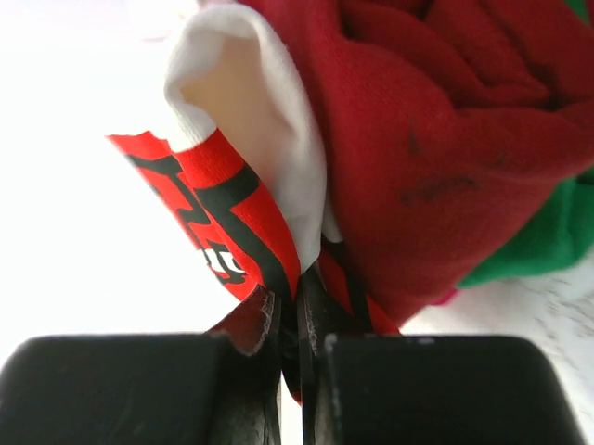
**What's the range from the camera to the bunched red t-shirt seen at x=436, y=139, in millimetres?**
Around 93 millimetres

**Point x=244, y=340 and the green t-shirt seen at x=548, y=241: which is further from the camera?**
The green t-shirt seen at x=548, y=241

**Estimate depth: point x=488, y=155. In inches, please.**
Around 3.6 inches

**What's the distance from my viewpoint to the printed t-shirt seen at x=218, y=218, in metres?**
Around 0.103 metres

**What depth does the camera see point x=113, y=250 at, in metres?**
Around 0.505 metres

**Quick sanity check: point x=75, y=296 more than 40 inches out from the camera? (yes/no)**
No

